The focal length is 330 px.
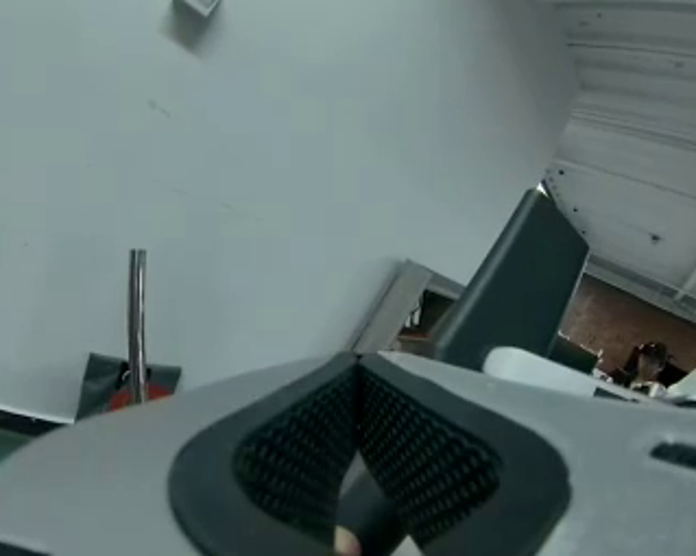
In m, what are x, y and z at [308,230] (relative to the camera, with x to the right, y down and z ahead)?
(-0.125, -0.149, 1.026)

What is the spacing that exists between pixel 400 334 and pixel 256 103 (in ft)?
3.285

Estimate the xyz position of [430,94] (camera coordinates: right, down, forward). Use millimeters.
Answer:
(303, -654, 1037)

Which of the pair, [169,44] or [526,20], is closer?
[169,44]

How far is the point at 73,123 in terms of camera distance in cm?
53.4

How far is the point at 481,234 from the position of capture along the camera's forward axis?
167.5cm

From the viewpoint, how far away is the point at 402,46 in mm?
875

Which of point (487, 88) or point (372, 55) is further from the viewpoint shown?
point (487, 88)

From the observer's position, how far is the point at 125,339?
85.4 centimetres

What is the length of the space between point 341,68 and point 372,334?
99.2 centimetres

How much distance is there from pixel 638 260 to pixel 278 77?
589.6cm

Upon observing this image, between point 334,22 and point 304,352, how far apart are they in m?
1.137

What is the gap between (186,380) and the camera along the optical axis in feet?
3.405

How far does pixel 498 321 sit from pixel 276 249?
0.882 m

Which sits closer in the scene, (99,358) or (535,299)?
(535,299)

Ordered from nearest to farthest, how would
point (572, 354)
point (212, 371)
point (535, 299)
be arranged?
point (535, 299) → point (212, 371) → point (572, 354)

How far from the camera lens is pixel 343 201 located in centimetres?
105.3

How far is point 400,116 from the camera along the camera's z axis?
101.0cm

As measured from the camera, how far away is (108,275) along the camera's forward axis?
74.5 cm

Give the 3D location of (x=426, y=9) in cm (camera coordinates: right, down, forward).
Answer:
(26.5, -88.7, 84.5)

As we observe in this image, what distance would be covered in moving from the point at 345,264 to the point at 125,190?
74.8 cm

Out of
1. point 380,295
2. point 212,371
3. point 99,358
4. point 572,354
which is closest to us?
point 99,358

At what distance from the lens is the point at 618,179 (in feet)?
8.553
